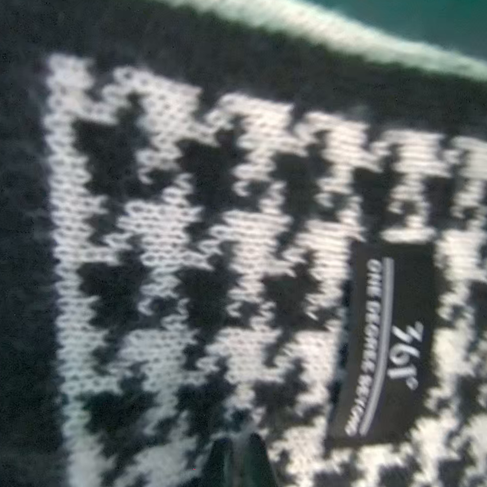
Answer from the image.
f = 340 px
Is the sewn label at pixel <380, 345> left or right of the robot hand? right
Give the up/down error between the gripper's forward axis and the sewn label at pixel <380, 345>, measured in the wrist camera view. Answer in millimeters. 15 up
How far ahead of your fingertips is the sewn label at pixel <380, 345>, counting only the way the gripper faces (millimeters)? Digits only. 16
